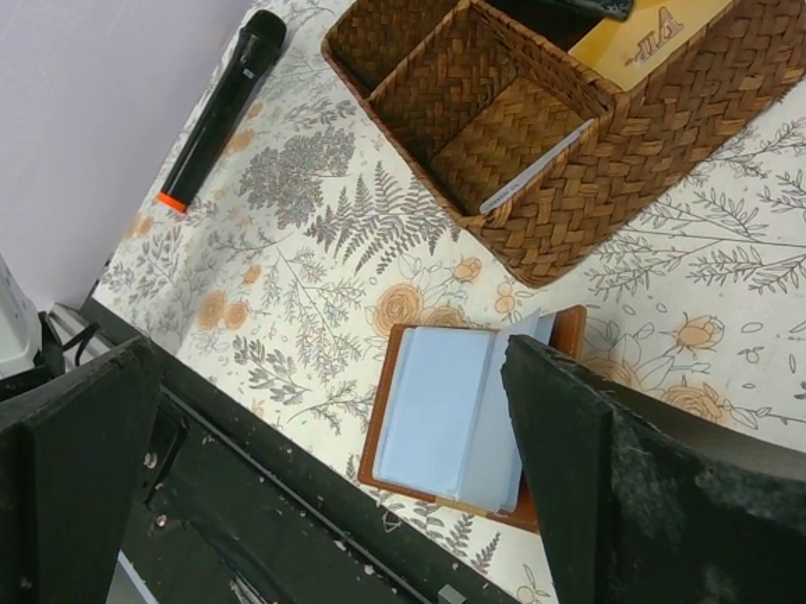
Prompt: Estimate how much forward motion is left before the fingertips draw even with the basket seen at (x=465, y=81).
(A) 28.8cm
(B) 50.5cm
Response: A

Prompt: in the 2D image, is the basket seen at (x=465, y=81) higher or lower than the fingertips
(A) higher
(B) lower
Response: A

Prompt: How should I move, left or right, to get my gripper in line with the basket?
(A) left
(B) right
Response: B

